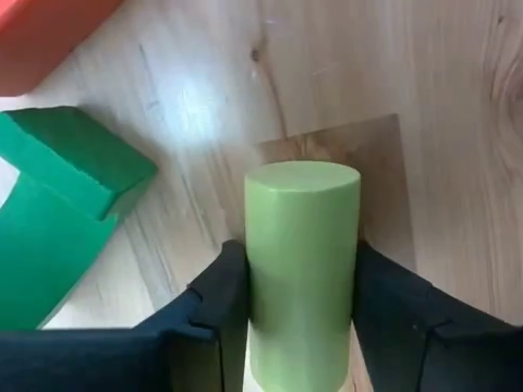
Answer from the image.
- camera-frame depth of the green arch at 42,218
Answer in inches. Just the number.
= 3.8
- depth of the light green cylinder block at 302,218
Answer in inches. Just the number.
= 3.1
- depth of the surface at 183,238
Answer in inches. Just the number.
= 4.2
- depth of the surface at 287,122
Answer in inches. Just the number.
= 3.8
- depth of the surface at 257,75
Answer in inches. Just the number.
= 3.7
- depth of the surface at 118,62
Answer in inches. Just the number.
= 3.6
